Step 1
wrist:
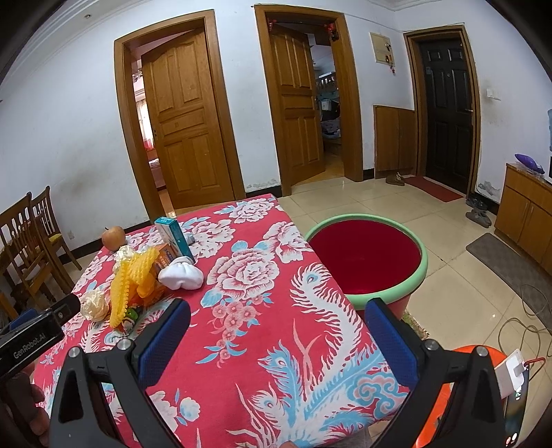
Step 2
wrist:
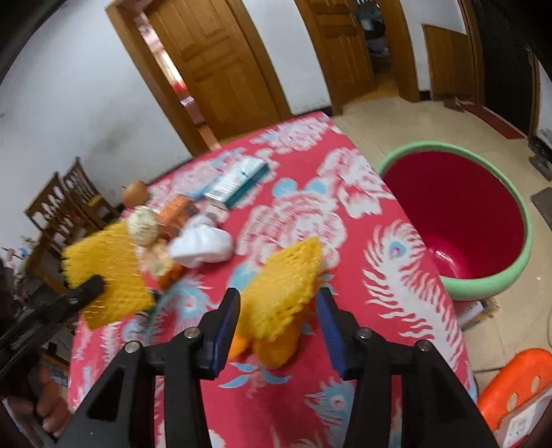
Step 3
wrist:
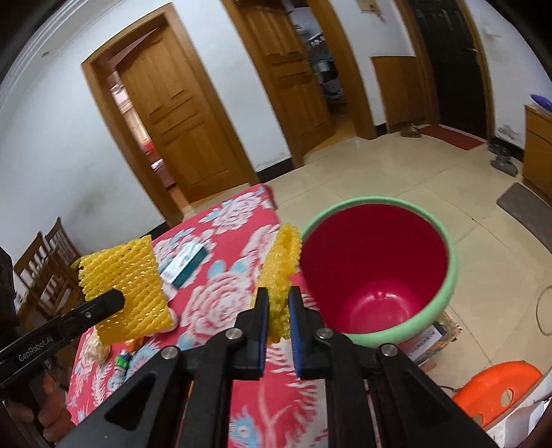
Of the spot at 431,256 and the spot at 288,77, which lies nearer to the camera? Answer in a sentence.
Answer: That would be the spot at 431,256.
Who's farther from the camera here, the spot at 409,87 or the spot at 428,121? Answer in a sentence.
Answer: The spot at 428,121 lies farther out.
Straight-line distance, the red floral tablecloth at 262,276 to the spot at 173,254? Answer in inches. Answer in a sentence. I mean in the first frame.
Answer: My estimate is 6.4 inches.
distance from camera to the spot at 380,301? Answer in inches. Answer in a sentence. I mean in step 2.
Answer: I'd say 5.5 inches.
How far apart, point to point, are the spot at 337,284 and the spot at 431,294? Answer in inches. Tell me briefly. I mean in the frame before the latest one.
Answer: Just about 3.1 inches.
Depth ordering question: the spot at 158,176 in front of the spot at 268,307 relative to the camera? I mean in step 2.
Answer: nope
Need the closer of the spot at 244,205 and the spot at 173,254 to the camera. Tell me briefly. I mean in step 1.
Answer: The spot at 173,254, it seems.
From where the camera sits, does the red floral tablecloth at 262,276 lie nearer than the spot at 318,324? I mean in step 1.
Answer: nope
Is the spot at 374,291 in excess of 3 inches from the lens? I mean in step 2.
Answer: yep
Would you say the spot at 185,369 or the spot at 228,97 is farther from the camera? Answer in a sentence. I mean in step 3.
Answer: The spot at 228,97 is more distant.
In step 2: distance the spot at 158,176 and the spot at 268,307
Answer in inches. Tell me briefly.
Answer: 86.5 inches
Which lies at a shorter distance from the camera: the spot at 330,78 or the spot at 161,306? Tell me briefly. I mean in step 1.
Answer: Going with the spot at 161,306.
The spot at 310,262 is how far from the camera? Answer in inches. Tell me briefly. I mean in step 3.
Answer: 14.0 inches from the camera.
